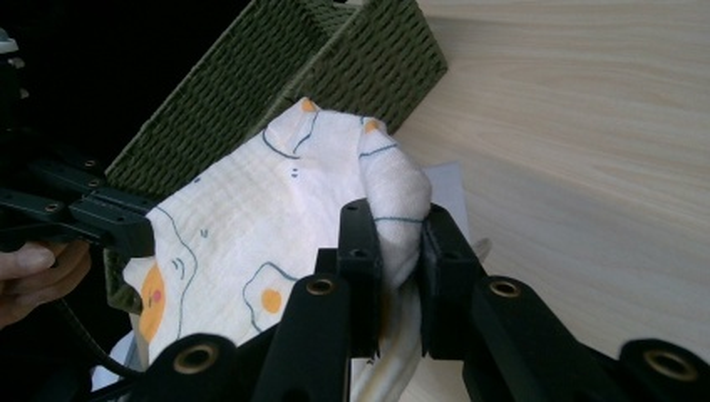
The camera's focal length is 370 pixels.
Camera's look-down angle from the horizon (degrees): 45
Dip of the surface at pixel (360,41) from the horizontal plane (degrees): 87
